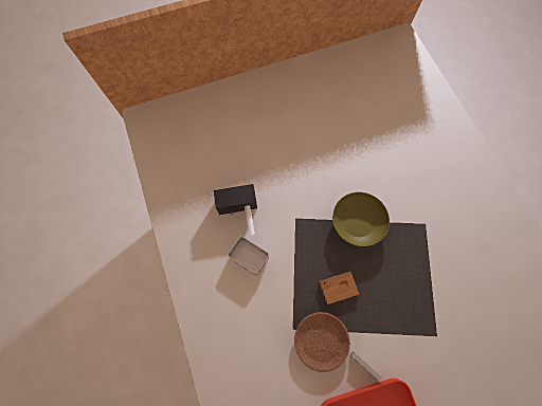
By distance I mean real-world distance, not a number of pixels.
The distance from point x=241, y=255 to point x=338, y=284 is 22.8 centimeters.
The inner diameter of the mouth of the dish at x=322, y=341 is 11.0 centimeters.
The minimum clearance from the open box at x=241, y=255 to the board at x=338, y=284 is 12.5 centimeters.
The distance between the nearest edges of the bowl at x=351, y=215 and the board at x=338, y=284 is 5.8 centimeters.
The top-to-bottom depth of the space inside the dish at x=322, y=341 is 1.3 centimeters.
